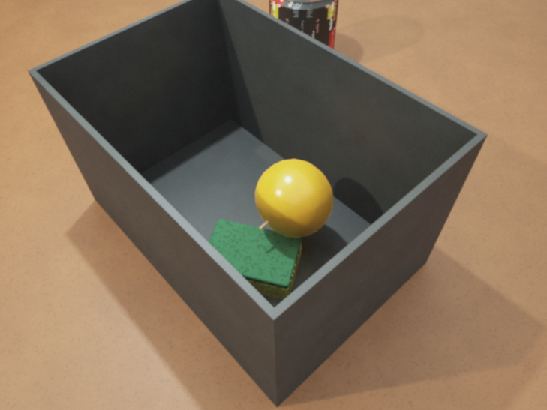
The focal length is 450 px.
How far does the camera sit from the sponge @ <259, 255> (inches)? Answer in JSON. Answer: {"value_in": 16.5}
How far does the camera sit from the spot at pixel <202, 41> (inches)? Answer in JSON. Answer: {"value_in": 18.8}
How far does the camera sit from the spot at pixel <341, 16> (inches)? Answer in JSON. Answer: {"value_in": 28.9}
